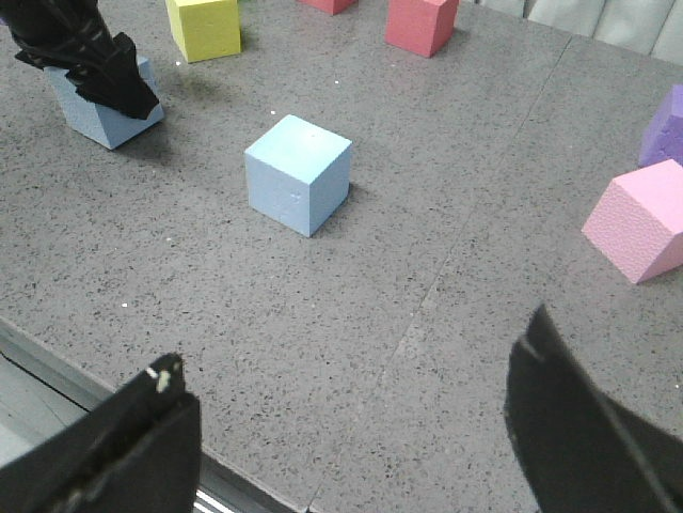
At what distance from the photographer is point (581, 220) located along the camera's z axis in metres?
0.447

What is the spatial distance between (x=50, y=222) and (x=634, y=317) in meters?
0.444

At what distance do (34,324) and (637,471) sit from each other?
0.373 metres

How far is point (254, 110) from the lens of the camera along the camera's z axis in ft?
1.700

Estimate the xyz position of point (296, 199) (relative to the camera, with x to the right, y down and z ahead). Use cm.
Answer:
(-3.1, -3.3, 39.1)

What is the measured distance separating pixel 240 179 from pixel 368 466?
0.847ft

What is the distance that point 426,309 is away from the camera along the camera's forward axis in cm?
37.9

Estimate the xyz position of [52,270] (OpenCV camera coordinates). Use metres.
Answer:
(-0.205, 0.019, 0.381)

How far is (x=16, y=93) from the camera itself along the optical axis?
1.679 feet

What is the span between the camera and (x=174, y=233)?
41.0 centimetres

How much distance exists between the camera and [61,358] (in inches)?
13.35

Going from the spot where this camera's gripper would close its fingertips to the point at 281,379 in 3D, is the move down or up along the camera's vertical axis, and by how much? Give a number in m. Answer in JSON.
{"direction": "down", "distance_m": 0.055}

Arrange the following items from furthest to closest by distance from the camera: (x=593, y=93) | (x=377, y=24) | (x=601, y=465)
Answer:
(x=377, y=24)
(x=593, y=93)
(x=601, y=465)

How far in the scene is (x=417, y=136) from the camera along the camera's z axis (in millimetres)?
508

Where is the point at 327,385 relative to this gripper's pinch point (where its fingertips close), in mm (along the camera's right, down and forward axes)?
(-10, 58, 220)

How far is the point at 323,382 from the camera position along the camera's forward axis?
1.110 ft

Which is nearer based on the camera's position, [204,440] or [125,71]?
[204,440]

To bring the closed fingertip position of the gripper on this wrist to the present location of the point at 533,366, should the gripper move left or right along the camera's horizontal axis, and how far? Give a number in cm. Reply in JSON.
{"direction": "right", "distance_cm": 3.4}

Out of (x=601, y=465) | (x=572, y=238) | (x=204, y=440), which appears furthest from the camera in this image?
(x=572, y=238)

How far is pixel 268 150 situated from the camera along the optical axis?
15.37 inches

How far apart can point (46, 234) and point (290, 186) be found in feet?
0.626

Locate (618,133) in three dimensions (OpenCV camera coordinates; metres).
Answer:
(0.281, -0.111, 0.531)

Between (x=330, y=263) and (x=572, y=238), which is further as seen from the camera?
(x=572, y=238)

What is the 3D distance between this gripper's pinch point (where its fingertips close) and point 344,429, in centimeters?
21.8

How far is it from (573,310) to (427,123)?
231 millimetres

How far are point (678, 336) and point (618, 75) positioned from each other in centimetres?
34.8

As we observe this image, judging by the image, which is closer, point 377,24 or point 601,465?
point 601,465
